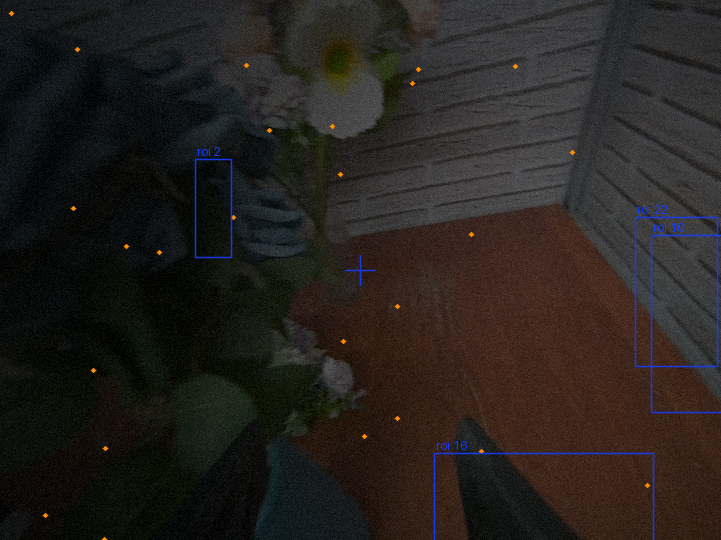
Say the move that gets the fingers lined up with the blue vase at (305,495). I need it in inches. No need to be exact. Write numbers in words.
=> One inch to the left, five inches down.
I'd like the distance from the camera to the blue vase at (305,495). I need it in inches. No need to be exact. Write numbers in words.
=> Eight inches.
